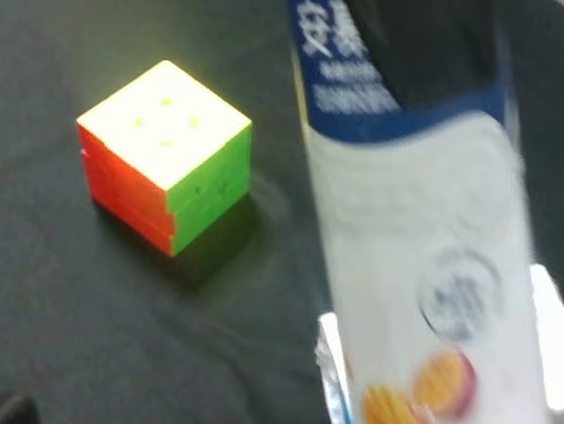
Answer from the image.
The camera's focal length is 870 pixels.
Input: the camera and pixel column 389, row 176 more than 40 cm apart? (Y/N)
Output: N
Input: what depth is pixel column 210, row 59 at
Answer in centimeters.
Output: The camera is 52 cm from pixel column 210, row 59.
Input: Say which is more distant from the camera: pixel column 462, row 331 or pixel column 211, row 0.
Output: Probably pixel column 211, row 0.
